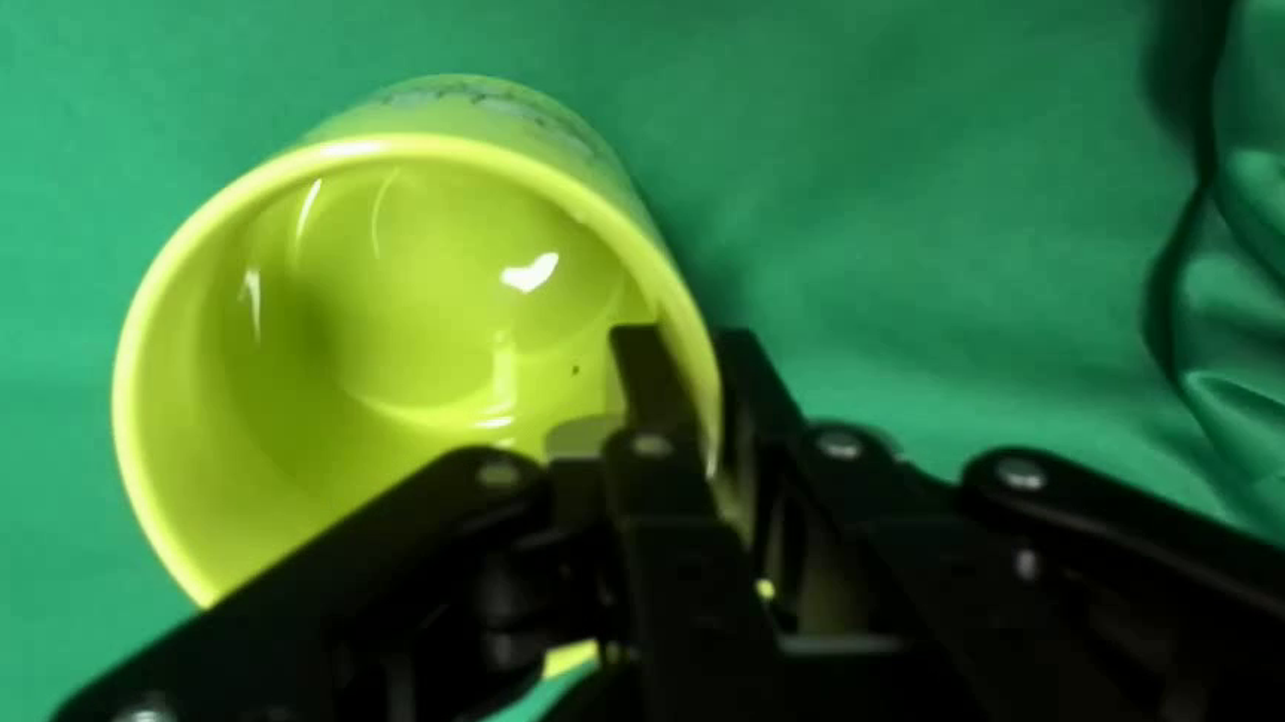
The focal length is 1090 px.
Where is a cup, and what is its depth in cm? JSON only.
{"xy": [384, 298], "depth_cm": 22.6}
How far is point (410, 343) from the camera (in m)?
0.227
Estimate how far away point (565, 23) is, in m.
0.230
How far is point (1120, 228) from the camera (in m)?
0.239
